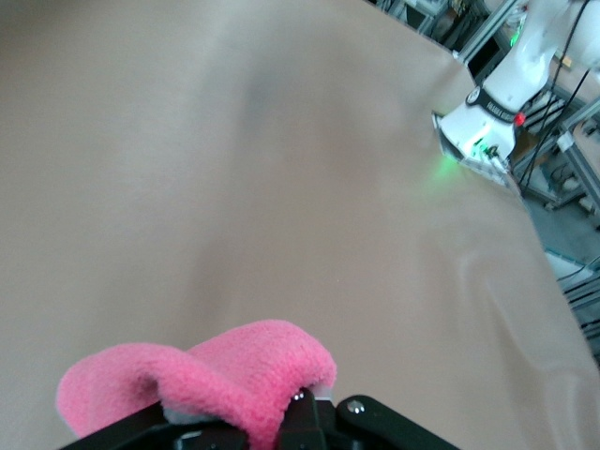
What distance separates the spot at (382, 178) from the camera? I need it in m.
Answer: I'd estimate 0.727 meters.
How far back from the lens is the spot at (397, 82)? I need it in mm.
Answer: I'd say 1049 millimeters.
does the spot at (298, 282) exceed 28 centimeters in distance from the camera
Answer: Yes
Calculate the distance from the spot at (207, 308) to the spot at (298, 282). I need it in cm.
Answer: It comes to 13.0 centimeters.
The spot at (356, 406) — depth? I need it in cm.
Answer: It's 10.8 centimeters away.
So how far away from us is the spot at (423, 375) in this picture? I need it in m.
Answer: It's about 0.496 meters away.
